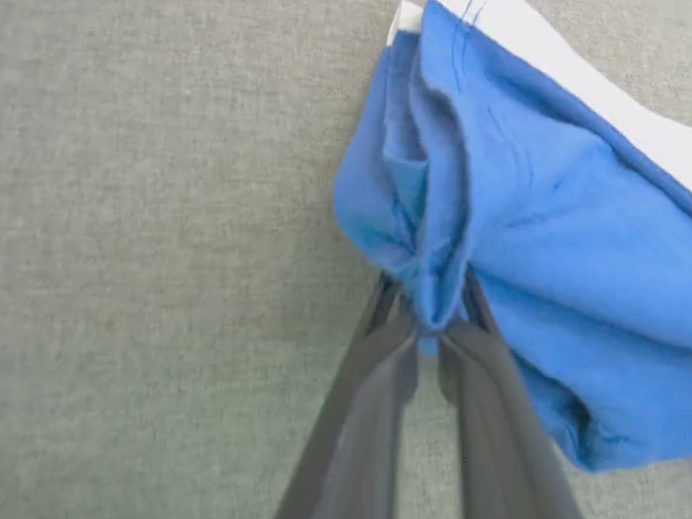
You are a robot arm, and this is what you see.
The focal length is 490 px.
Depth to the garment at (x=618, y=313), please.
The garment at (x=618, y=313) sits about 13.3cm away.
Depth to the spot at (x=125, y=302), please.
The spot at (x=125, y=302) sits about 14.2cm away.
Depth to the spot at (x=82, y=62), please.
The spot at (x=82, y=62) sits about 15.5cm away.
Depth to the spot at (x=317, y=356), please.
The spot at (x=317, y=356) sits about 14.9cm away.
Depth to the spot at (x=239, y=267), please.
The spot at (x=239, y=267) sits about 15.0cm away.
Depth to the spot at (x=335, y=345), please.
The spot at (x=335, y=345) sits about 15.1cm away.
